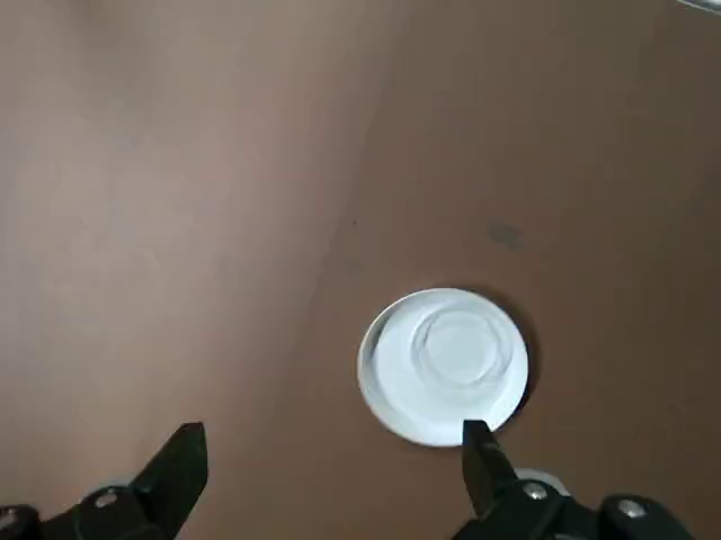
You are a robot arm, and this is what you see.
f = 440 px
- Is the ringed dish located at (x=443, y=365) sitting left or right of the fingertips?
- Right.
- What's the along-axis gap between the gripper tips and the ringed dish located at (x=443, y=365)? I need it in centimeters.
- 33.0 centimeters.
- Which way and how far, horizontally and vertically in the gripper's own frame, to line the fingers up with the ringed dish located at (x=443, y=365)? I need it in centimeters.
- Right by 9.9 centimeters, then down by 9.0 centimeters.
